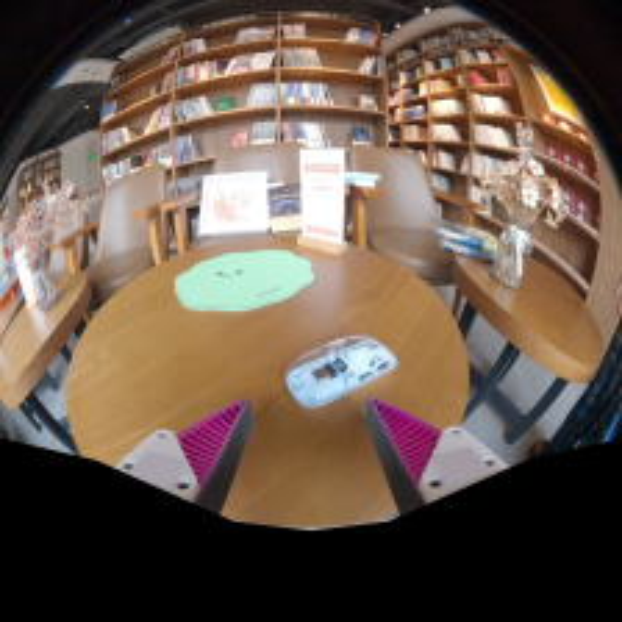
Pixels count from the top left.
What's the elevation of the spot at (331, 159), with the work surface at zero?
Approximately 7.6 inches.
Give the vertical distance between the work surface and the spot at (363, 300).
Approximately 0.0 inches.
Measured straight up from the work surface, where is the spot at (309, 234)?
Approximately 0.9 inches.
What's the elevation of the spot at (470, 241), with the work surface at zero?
Approximately 1.4 inches.
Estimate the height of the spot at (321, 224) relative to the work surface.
Approximately 2.0 inches.
